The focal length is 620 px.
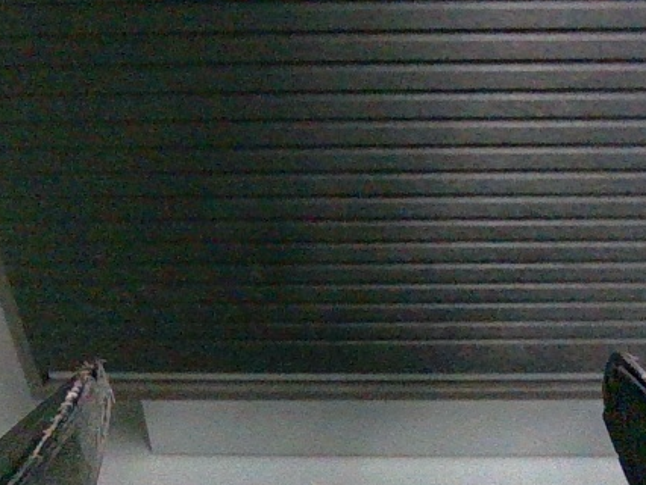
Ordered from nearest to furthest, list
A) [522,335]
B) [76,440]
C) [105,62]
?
1. [76,440]
2. [105,62]
3. [522,335]

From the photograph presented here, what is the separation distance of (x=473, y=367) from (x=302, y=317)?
185mm

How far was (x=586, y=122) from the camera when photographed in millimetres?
479

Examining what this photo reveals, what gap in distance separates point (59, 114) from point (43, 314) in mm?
219

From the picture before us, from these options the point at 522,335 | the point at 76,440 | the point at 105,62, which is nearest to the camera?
the point at 76,440

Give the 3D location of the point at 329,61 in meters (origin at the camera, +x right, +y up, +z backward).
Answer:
(0.005, 0.138, -0.461)

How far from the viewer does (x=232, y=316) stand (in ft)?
1.88

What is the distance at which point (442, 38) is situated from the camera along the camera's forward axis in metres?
0.46

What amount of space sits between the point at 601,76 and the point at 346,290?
27.3cm

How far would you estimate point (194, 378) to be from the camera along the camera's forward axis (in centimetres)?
62.7

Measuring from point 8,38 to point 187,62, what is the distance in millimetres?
136

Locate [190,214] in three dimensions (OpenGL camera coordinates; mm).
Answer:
(-109, 23, -497)

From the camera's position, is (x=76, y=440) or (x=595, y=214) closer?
(x=76, y=440)

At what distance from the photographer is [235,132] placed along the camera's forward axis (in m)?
0.47

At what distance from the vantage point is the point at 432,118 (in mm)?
475

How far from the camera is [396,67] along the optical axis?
0.46 m

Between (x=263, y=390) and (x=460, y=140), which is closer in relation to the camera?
(x=460, y=140)

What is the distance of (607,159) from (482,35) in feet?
0.49

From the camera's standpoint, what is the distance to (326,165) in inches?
19.20

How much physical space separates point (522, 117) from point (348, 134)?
0.14 metres

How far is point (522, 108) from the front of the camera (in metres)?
0.47

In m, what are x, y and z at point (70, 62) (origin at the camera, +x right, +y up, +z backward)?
(-0.190, 0.136, -0.450)
